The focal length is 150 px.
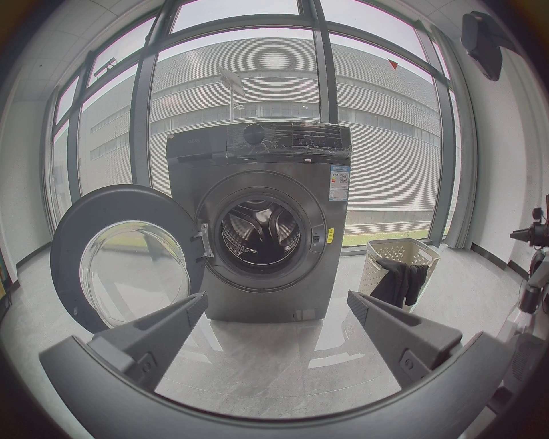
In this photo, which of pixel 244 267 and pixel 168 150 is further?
pixel 244 267

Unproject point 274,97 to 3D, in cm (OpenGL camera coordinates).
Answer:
(-0.2, 86.0, -86.7)

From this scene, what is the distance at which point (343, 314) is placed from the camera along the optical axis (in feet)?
2.167

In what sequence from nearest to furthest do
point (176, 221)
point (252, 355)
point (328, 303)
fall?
point (176, 221), point (252, 355), point (328, 303)

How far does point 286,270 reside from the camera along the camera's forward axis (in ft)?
1.756

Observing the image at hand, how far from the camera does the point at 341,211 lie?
1.520 feet

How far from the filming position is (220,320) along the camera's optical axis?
639mm

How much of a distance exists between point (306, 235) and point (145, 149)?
4.561ft

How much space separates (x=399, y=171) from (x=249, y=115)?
1.334 meters

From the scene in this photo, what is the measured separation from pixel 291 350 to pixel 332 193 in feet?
2.140

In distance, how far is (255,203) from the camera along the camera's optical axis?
479 mm

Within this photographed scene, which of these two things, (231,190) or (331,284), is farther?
(331,284)

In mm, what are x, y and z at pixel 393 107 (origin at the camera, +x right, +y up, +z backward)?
(1026, 967, -865)

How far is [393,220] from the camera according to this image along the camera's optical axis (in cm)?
120.0

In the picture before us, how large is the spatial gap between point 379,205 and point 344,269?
0.651 m

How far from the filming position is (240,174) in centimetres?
42.2

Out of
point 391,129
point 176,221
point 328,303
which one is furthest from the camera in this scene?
point 391,129

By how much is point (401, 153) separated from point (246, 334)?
173.4cm

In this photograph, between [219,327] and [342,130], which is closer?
[342,130]

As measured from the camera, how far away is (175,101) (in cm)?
83.1

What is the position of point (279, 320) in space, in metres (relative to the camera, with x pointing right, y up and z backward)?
(0.023, -0.482, -0.623)

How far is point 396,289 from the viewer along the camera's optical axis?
0.468 meters

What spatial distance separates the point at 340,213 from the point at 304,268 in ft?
0.787
